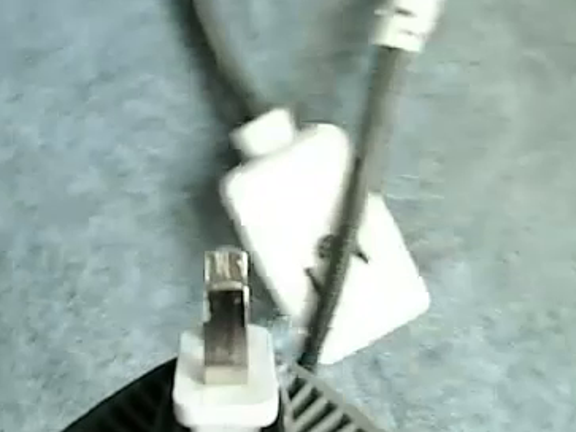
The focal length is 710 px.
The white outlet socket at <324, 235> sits 15.8 centimeters from the camera.
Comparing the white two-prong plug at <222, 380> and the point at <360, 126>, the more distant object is the point at <360, 126>.
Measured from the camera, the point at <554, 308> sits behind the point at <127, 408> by 8.3 centimeters.
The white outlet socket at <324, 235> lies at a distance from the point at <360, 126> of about 3.1 centimeters.
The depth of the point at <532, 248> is 18.7 centimeters.
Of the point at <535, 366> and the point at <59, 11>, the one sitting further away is the point at <535, 366>.
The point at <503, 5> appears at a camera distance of 17.1 centimeters.
